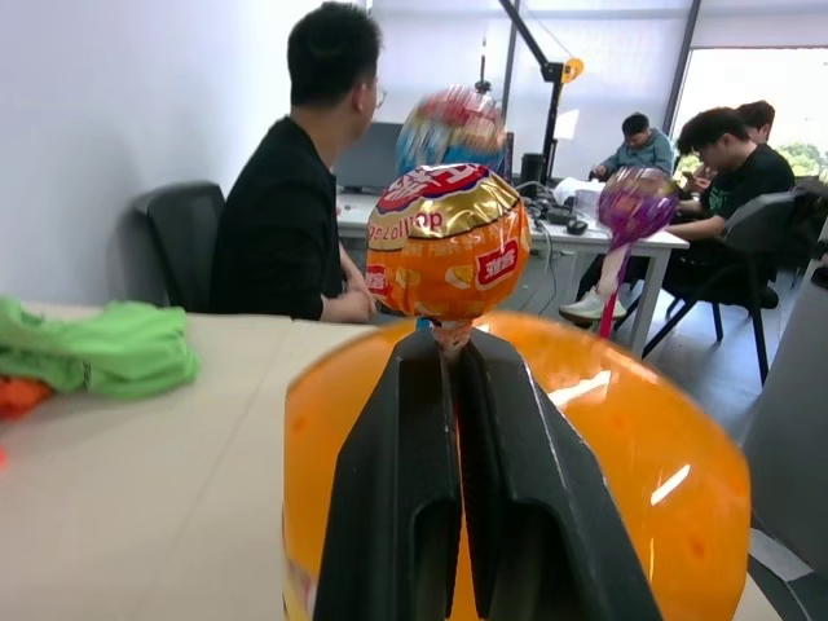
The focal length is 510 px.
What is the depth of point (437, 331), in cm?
8.7
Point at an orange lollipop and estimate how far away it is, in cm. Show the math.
Position in the image: (448, 241)
Opposite edges: (369, 242), (529, 242)
Size in the image = 529 - 369 = 160 px
Actual size ≈ 2.7 cm
Distance from the camera = focal length × actual size / size in the image = 510 × 2.7 / 160 = 8.6 cm
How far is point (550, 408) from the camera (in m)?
0.075
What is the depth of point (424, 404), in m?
0.072
